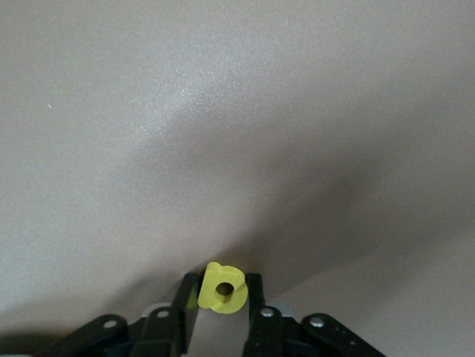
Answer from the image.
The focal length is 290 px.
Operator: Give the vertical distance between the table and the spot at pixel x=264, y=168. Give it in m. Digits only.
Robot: 0.000
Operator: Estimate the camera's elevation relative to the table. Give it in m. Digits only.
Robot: 0.145
